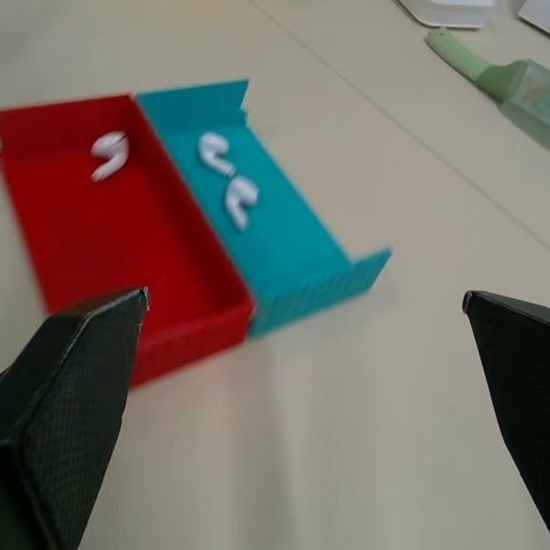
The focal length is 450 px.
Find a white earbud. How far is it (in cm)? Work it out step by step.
Pixel: (112, 146)
Edges: (96, 156), (126, 156)
Span in pixels = 126 - 96 = 30 px
True span ~ 1.9 cm
Depth = focal length * true span / span in pixels = 450 * 1.9 / 30 = 28.5 cm
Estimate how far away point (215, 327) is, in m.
0.198
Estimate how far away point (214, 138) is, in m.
0.309
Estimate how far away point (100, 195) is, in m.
0.269
